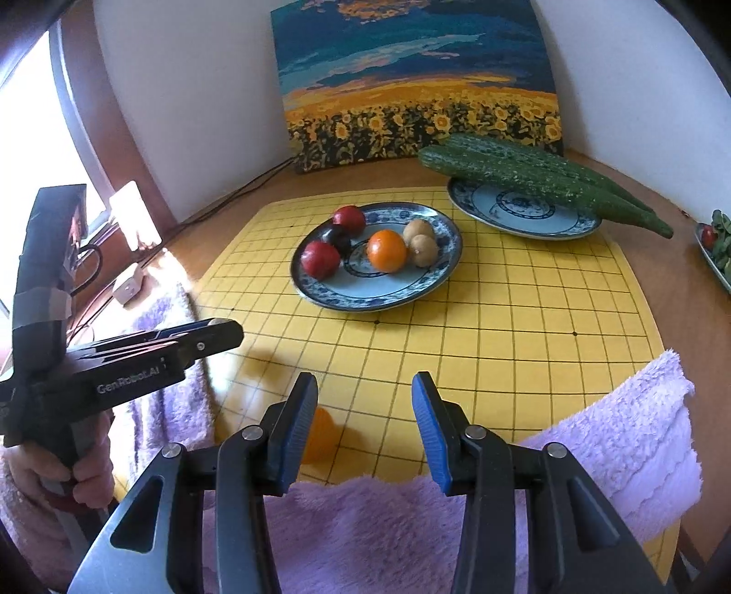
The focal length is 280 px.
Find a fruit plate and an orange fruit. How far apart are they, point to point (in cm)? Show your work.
Fruit plate: pixel (356, 287), depth ≈ 22.1 cm
Orange fruit: pixel (387, 250), depth ≈ 20.5 cm
Difference across the image ≈ 3.5 cm
Depth difference = 22.1 - 20.5 = 1.6 cm
Total distance = √(difference across the image² + depth difference²) = √(3.5² + 1.6²) = 3.8 cm
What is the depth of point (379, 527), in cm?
9.1
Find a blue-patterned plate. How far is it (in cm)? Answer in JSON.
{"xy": [514, 213], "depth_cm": 24.4}
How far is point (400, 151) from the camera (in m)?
0.420
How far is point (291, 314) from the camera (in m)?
0.224
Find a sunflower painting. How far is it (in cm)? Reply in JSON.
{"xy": [379, 79], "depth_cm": 35.9}
